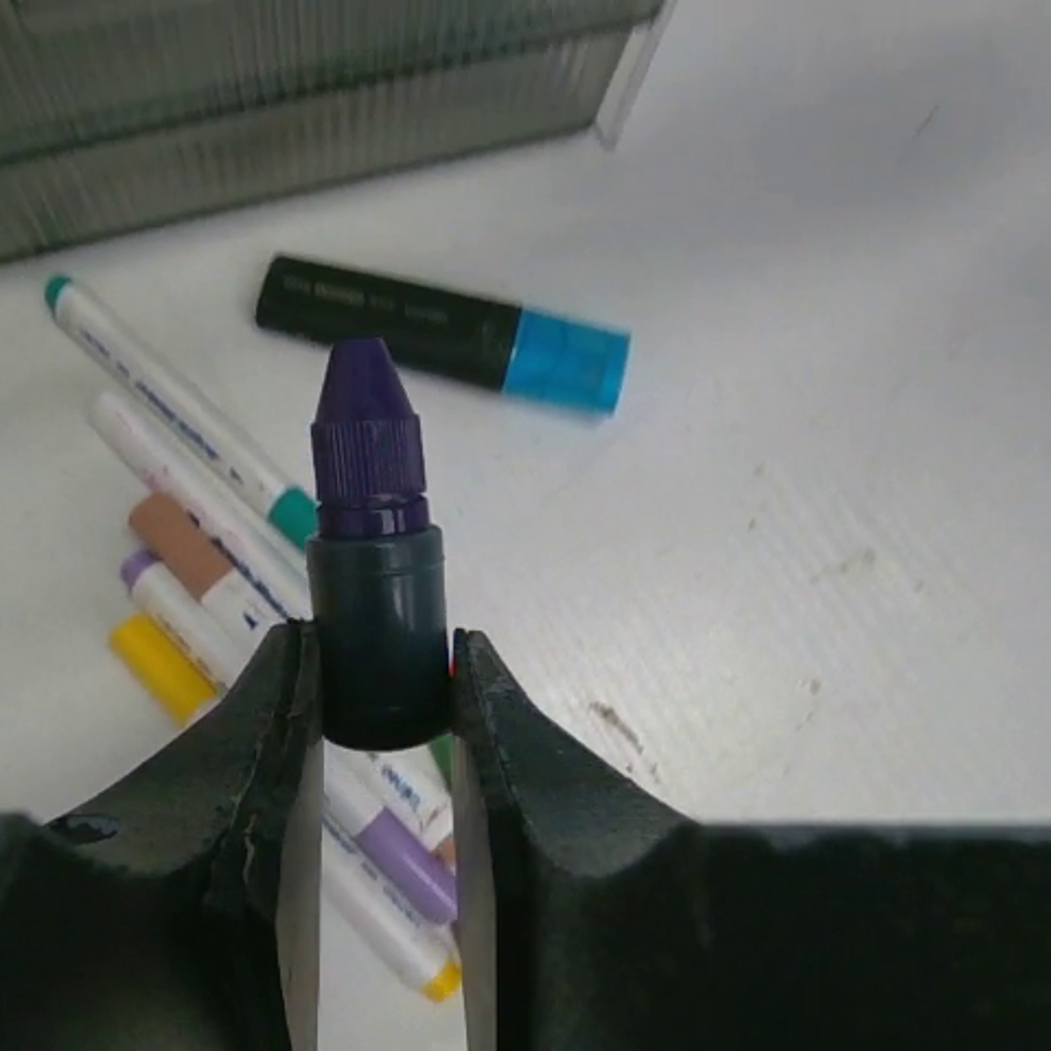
If the purple cap located at column 373, row 528 were picked up and set down at the blue cap located at column 568, row 362, it would have traveled across the image to the right.
The answer for where the purple cap located at column 373, row 528 is vertically in the image relative to the blue cap located at column 568, row 362 is down.
the purple cap located at column 373, row 528 is the destination; in depth from the camera, the blue cap located at column 568, row 362 goes closer
